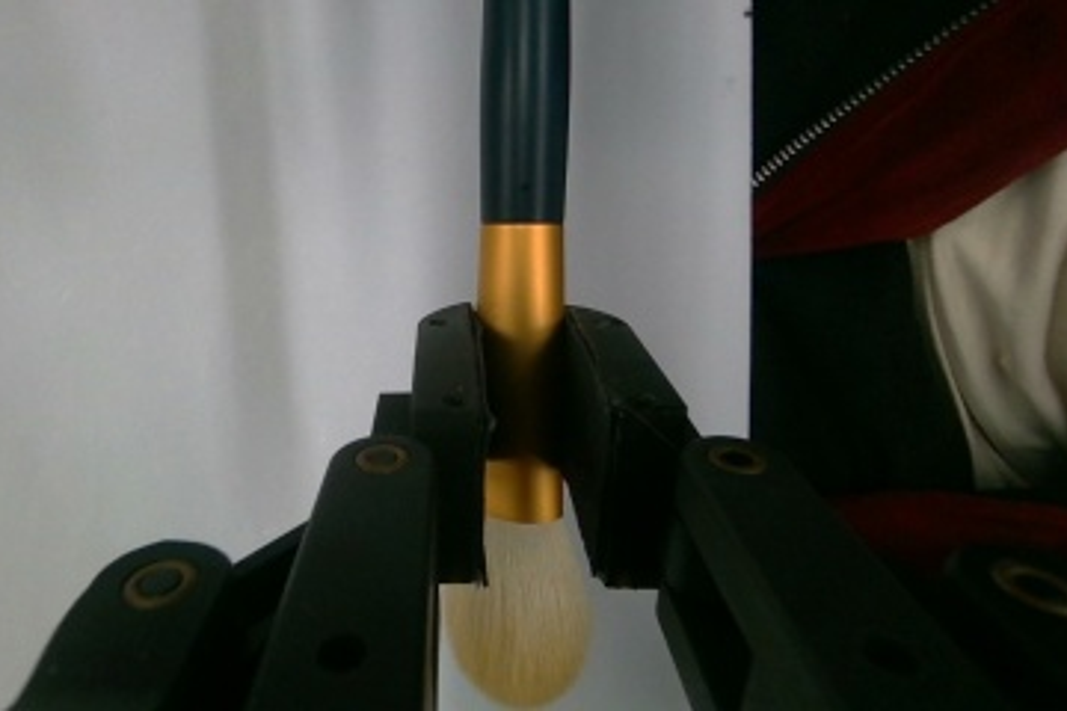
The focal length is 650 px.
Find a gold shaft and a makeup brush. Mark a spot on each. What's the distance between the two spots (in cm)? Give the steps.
Gold shaft: pixel (520, 247), depth ~ 8.2 cm
Makeup brush: pixel (517, 617), depth ~ 9.1 cm
Gap across the image ~ 5.1 cm
Depth gap = 9.1 - 8.2 = 0.9 cm
Total distance = sqrt(gap across the image**2 + depth gap**2) = sqrt(5.1**2 + 0.9**2) = 5.2 cm
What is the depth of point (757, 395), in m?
0.254
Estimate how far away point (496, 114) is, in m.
0.080
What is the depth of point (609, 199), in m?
0.190
